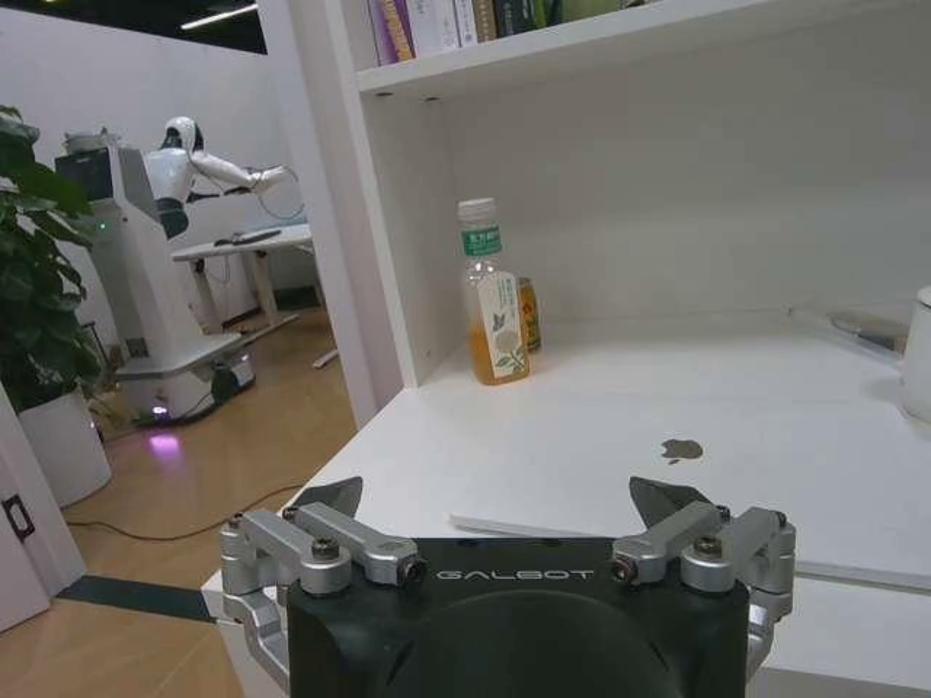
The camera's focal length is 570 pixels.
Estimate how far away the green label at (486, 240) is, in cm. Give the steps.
True size ≈ 3.9 cm
Edges: (463, 244), (499, 239)
Apparent size = √((499 - 463)² + (244 - 239)²) = 36 px
Depth = focal length × true size / apparent size = 570 × 3.9 / 36 = 61.8 cm
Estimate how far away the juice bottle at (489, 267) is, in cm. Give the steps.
True size ≈ 20.0 cm
Edges: (482, 200), (502, 382)
Apparent size = √((502 - 482)² + (382 - 200)²) = 183 px
Depth = focal length × true size / apparent size = 570 × 20.0 / 183 = 62.3 cm
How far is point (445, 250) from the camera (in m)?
0.778
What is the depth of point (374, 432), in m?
0.586
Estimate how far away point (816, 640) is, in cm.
27.9
